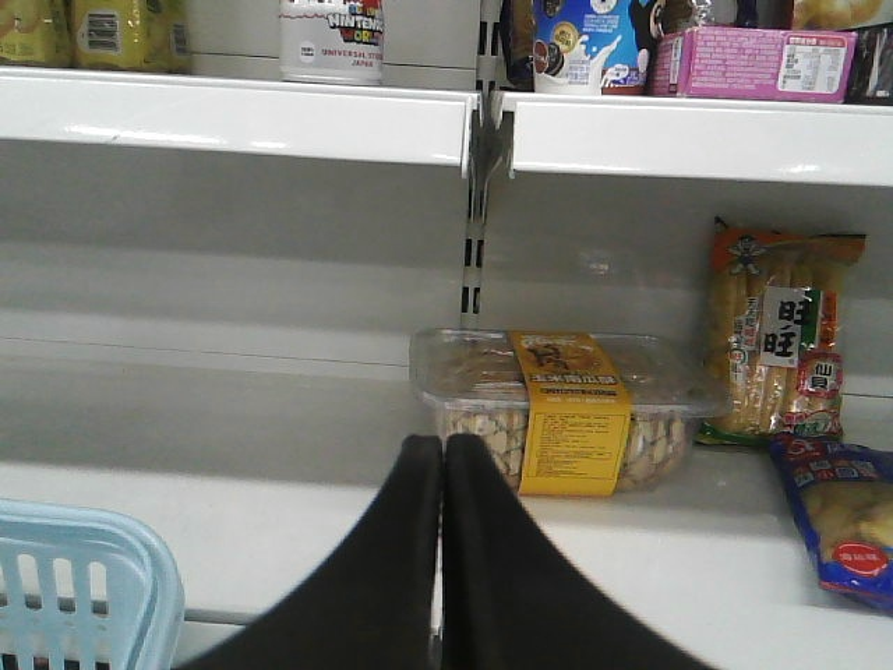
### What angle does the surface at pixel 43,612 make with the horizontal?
About 88°

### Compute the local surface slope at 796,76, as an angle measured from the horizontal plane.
About 90°

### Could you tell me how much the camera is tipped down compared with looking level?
About 21°

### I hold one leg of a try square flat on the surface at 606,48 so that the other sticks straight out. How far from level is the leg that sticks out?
About 4°

